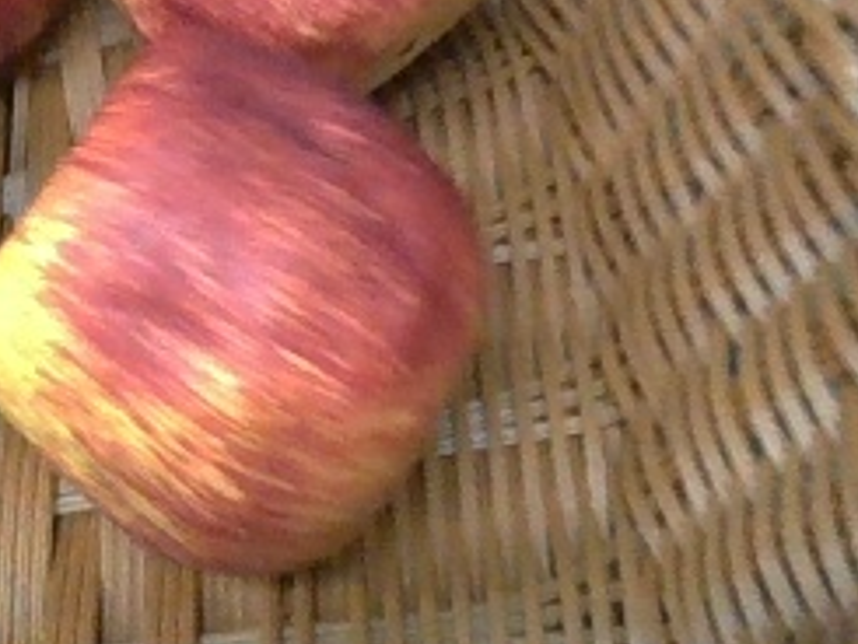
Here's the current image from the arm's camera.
### Work out how far the apple located at [236, 299] is from the camera's viewpoint. No need to be exact. Say it as you would aloud.
Seventeen centimetres

### narrower than 3 centimetres, the apple located at [236, 299]?
No

